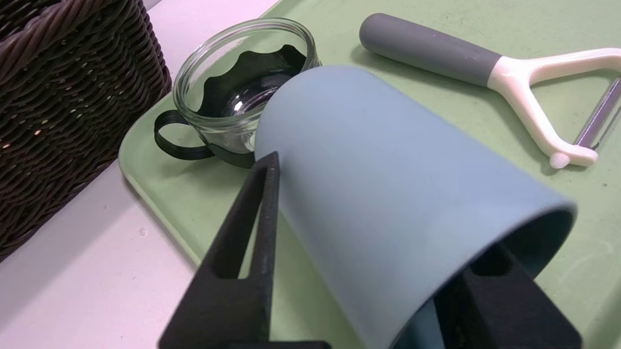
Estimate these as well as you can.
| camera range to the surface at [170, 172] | 0.23 m. |
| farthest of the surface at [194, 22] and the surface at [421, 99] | The surface at [194, 22]. |
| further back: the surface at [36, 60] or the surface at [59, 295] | The surface at [59, 295]. |
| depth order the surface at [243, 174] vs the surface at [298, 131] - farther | The surface at [243, 174]. |
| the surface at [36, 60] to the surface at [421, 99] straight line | 0.20 m. |
